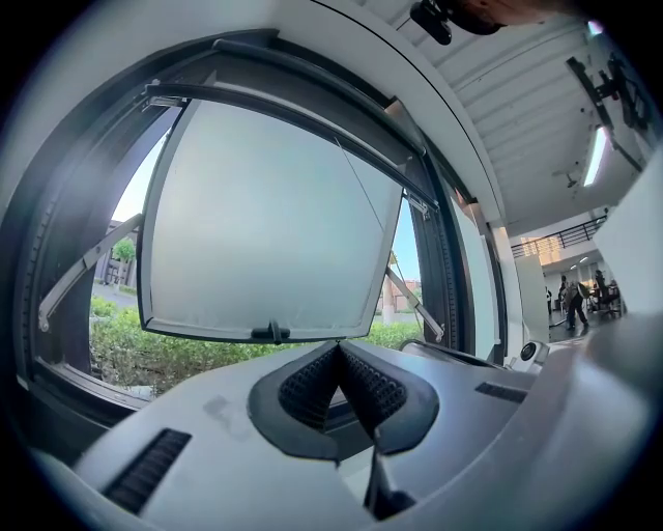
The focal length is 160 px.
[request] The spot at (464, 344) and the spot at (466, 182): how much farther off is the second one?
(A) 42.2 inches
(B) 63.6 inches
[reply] (A) 42.2 inches
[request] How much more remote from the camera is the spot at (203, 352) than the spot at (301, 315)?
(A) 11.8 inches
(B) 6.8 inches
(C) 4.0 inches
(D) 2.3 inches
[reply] (A) 11.8 inches
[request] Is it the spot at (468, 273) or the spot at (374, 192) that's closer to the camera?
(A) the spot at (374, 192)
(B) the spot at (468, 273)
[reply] (B) the spot at (468, 273)
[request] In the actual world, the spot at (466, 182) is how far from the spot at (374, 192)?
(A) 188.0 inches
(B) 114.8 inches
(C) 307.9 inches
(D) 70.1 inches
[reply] (D) 70.1 inches
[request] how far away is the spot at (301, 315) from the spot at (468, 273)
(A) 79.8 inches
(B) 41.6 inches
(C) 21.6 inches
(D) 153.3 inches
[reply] (C) 21.6 inches
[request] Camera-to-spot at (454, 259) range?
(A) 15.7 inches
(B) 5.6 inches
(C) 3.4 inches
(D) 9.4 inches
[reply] (A) 15.7 inches
